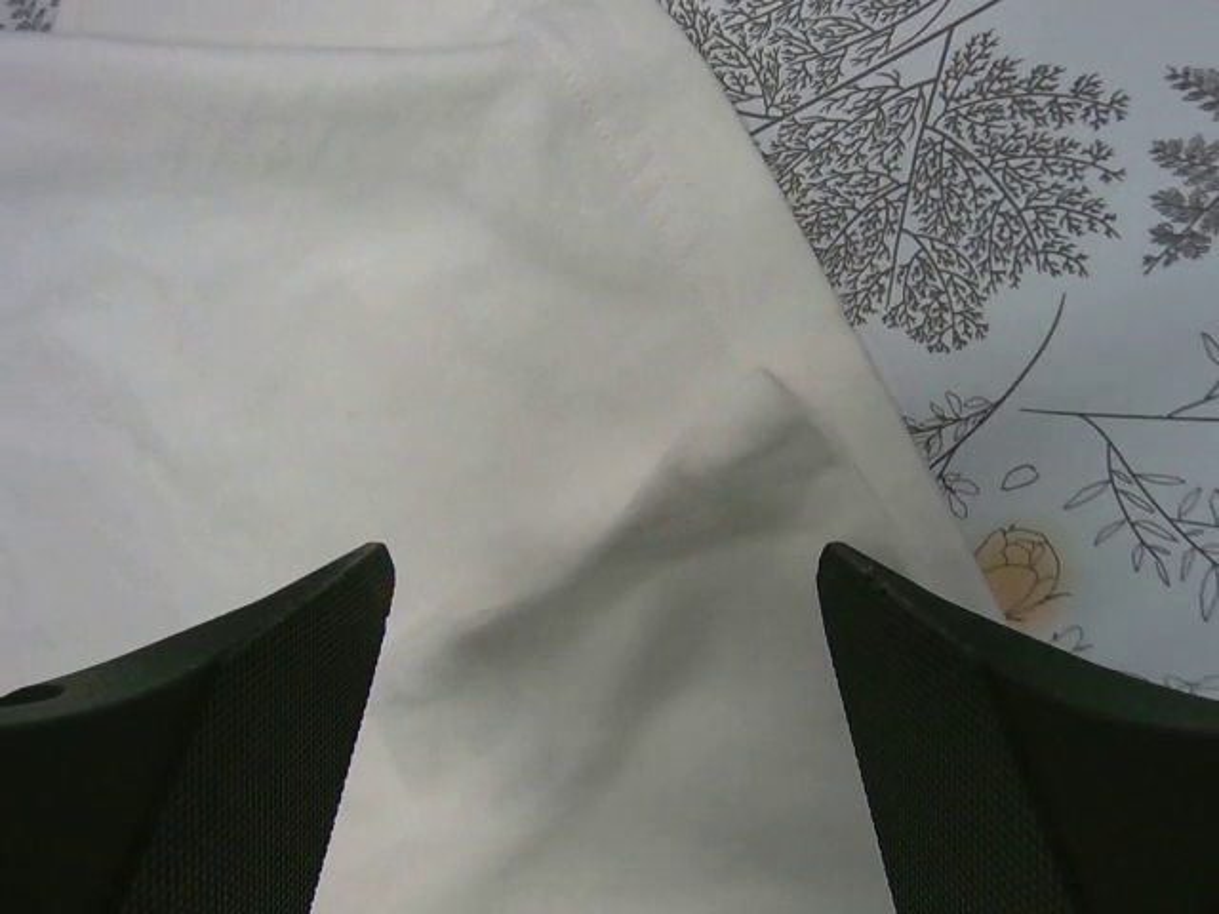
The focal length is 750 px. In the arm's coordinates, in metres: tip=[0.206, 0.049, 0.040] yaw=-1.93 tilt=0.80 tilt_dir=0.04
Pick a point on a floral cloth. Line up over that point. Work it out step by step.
Floral cloth: pixel (997, 166)
Spot straight below the gripper: (652, 529)
Offset right in the picture ≈ 0.068 m
Offset up in the picture ≈ 0.076 m
Picture right, in the arm's axes = (cos(yaw), sin(yaw)) = (cos(-1.93), sin(-1.93)) = (-0.352, -0.936)
Picture up, in the arm's axes = (-sin(yaw), cos(yaw)) = (0.936, -0.352)
Move = offset right × picture right + offset up × picture up = 0.068 × (-0.352, -0.936) + 0.076 × (0.936, -0.352) = (0.047, -0.090) m
New position = tip + move = (0.206, 0.049) + (0.047, -0.090) = (0.253, -0.041) m
Length of the move = √(0.047² + (-0.090)²) = 0.102 m
Lined up before moving (within 0.02 m)? 0.102 ≥ 0.02, so no
